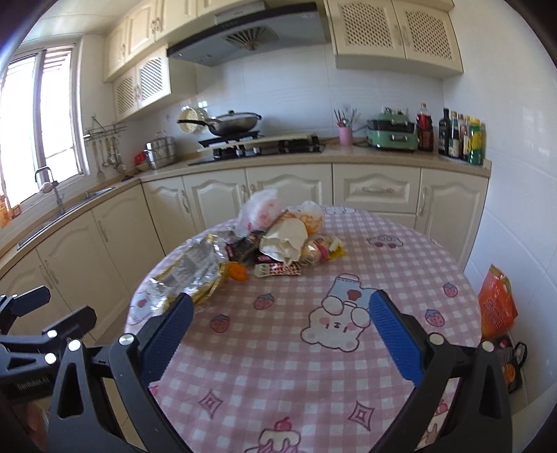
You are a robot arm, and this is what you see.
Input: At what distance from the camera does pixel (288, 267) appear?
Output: Roughly 33.2 centimeters.
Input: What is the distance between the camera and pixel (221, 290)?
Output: Roughly 31.3 centimeters.
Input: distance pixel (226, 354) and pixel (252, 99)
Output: Roughly 157.5 centimeters.
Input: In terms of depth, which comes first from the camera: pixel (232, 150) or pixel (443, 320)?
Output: Pixel (443, 320).
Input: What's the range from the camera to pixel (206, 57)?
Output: Roughly 104.0 centimeters.
